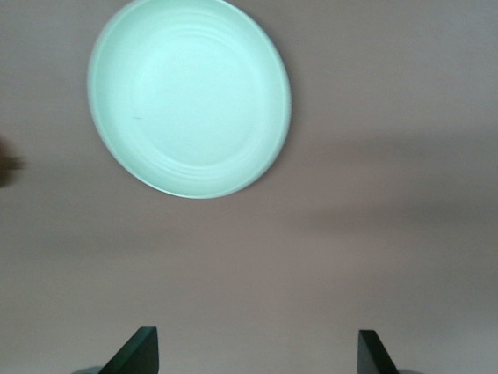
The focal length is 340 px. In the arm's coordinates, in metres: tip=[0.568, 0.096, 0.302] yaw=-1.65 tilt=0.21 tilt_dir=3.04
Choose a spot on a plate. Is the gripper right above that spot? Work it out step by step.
Plate: at (190, 89)
Spot straight below the gripper: (273, 183)
Gap right in the image: about -0.097 m
Gap up in the image: about 0.117 m
Image right, in the arm's axes = (cos(yaw), sin(yaw)) = (cos(-1.65), sin(-1.65)) = (-0.079, -0.997)
Image up, in the arm's axes = (-sin(yaw), cos(yaw)) = (0.997, -0.079)
Move = gap right * image right + gap up * image up = -0.097 * (-0.079, -0.997) + 0.117 * (0.997, -0.079) = (0.124, 0.087) m
New position = tip + move = (0.568, 0.096) + (0.124, 0.087) = (0.692, 0.183) m
Length of the move = sqrt(0.124^2 + 0.087^2) = 0.151 m
Lined up (within 0.02 m)? 0.151 >= 0.02, so no
